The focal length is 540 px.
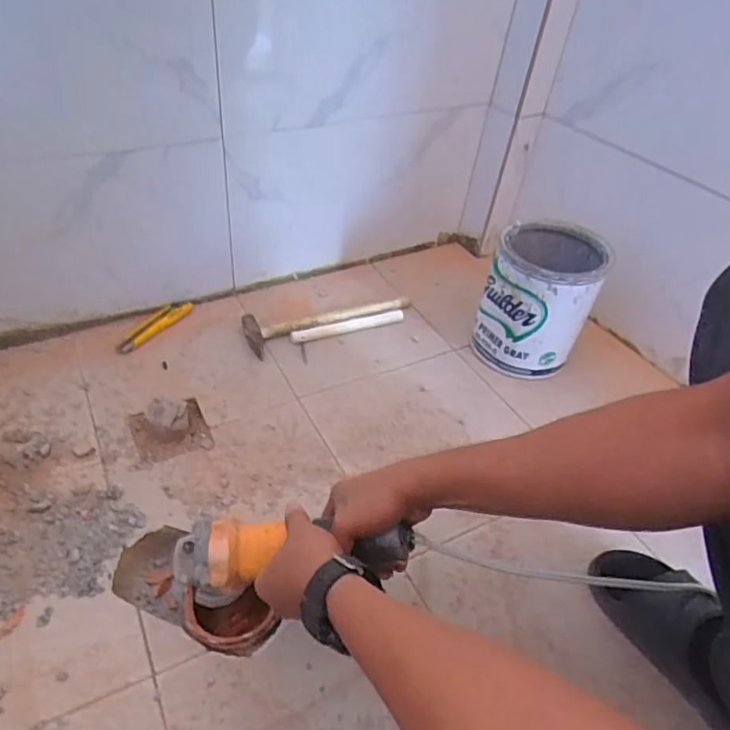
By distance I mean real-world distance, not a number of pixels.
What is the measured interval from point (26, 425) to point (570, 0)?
1053 mm

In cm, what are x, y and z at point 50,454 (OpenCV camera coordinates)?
(-44.7, 12.8, 73.0)

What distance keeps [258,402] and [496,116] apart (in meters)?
0.72

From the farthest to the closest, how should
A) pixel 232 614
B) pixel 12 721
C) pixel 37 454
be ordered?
pixel 37 454 → pixel 232 614 → pixel 12 721

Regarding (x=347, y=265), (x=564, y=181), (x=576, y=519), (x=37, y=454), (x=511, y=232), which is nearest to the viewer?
(x=576, y=519)

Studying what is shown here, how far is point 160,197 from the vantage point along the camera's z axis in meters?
0.90

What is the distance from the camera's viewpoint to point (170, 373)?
0.87m

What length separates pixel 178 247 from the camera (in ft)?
3.22

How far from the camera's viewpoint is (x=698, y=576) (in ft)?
2.14

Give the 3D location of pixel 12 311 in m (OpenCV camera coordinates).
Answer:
(-0.594, -0.091, 0.869)

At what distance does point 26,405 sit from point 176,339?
0.846 feet

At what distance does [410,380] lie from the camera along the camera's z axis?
0.92 m

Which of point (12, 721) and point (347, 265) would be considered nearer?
point (12, 721)

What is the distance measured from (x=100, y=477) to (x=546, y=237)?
0.79 meters

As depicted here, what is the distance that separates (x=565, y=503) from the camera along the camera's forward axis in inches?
17.22

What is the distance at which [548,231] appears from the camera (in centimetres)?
93.8

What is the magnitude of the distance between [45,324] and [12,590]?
49.1 cm

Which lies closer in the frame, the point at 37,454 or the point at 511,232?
the point at 37,454

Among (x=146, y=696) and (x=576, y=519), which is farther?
(x=146, y=696)

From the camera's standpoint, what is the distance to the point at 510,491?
0.46 metres

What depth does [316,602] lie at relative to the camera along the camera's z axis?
0.41m

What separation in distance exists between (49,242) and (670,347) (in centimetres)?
105.7

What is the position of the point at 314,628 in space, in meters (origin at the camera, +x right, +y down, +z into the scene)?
(-0.039, 0.202, 0.408)
